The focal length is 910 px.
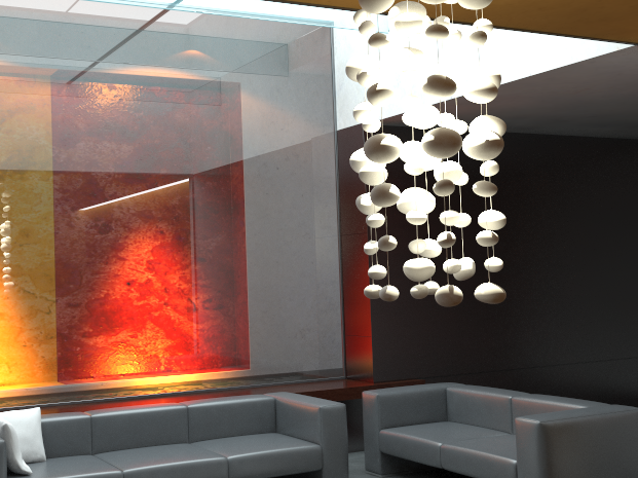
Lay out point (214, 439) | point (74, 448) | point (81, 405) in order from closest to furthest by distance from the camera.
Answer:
point (74, 448), point (214, 439), point (81, 405)

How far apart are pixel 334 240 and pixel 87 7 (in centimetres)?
316

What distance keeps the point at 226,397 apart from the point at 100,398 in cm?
120

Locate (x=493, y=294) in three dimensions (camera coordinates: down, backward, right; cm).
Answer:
(21, -357, 66)

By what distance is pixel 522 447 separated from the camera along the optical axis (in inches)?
233

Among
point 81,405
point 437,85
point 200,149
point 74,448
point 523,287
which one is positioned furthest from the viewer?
point 523,287

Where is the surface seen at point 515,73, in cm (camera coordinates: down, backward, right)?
(-123, -689, 144)

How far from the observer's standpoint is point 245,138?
8443 millimetres

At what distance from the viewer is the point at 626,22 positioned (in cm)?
540

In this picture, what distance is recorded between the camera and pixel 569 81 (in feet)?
23.1

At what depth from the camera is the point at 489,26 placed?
3.83 metres

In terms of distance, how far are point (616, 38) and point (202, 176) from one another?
3811 millimetres

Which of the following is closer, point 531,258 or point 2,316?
point 2,316

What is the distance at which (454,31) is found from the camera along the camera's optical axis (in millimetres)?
3963

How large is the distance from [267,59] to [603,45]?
3.40 metres

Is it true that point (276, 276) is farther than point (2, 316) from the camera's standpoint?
Yes

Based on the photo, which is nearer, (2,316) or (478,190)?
(478,190)

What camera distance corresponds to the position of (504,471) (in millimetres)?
6057

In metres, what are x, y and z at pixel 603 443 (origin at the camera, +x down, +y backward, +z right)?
(1.31, -6.04, 1.81)

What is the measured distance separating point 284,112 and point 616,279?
13.7 feet

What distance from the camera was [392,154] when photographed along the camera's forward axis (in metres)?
3.52

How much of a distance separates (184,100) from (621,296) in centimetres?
525

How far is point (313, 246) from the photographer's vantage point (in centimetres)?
877
